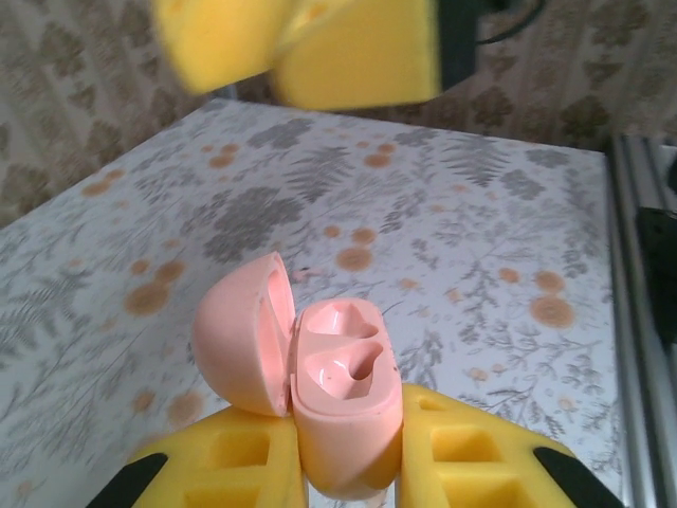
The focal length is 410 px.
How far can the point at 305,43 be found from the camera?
0.086 metres

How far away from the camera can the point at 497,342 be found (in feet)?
1.193

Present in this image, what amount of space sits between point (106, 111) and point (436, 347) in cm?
61.9

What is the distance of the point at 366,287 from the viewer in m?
0.422

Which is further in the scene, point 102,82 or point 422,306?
point 102,82

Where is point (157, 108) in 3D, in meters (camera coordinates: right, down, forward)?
(-0.332, -0.262, 0.734)

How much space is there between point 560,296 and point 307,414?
397 mm

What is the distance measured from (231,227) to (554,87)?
20.81 inches

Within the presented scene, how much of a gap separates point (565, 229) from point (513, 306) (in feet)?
0.487

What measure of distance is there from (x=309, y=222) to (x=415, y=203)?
138mm

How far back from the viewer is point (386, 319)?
0.389m

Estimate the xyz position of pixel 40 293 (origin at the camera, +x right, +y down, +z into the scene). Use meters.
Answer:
(-0.323, 0.042, 0.437)

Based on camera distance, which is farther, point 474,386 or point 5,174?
point 5,174

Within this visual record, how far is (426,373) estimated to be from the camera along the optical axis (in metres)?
0.344

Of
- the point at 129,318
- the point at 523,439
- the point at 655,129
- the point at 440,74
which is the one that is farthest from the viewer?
the point at 655,129

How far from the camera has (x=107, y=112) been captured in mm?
645

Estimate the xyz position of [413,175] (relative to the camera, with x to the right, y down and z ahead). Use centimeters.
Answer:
(10.0, -11.2, 57.9)

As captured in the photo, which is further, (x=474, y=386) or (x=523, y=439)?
(x=474, y=386)

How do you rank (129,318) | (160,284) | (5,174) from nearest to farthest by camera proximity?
1. (129,318)
2. (160,284)
3. (5,174)

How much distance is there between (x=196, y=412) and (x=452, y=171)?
444 millimetres

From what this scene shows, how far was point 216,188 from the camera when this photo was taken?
577 mm

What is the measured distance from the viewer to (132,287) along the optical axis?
0.437 metres

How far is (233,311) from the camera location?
71 millimetres
